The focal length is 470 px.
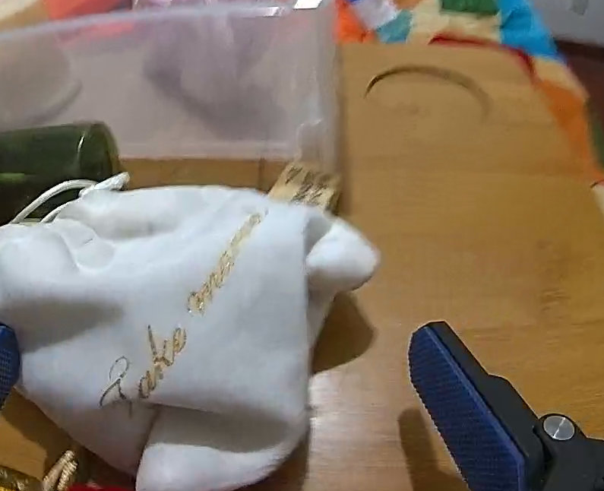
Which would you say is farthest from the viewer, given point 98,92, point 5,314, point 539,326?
point 98,92

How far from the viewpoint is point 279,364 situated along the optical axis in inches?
4.12

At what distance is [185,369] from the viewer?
96 millimetres

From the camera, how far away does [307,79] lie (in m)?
0.17

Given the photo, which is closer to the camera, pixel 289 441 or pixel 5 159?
pixel 289 441

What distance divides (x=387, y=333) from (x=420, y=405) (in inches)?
1.09

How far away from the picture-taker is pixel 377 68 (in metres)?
0.26

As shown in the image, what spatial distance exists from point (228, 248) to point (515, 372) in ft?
0.34

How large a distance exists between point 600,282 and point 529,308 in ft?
0.13

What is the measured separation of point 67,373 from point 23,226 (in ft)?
0.13

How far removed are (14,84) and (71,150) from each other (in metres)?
0.06

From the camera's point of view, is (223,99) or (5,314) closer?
(5,314)

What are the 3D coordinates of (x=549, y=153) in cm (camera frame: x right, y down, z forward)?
(12.7, -4.2, 21.1)

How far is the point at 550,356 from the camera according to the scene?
145mm

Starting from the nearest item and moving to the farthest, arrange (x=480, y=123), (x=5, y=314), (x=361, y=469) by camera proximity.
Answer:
(x=5, y=314) → (x=361, y=469) → (x=480, y=123)

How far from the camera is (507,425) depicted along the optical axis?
7.5 cm

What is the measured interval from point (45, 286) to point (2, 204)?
0.324 feet

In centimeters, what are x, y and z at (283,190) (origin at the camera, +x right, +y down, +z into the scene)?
(-0.7, -2.1, 18.2)

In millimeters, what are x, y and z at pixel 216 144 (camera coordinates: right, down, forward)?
(-36, -44, 198)

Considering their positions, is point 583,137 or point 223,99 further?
point 583,137

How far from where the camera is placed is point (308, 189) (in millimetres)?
181

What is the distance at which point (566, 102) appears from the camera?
503 mm

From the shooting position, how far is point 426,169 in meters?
0.20
